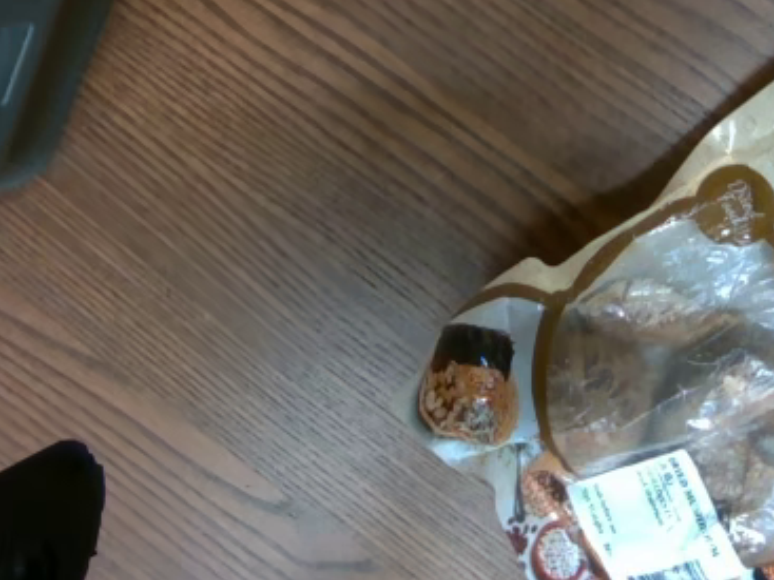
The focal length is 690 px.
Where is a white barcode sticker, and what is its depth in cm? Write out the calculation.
Position in the image: (654, 532)
Edge pixels: (602, 560), (712, 506)
Span in pixels = sqrt((712 - 602)^2 + (560 - 506)^2) = 123 px
Real span: about 3.8 cm
Distance = focal length * real span / span in pixels = 690 * 3.8 / 123 = 21.3 cm
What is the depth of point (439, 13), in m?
0.217
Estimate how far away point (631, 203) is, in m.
0.218
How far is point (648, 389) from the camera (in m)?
0.202
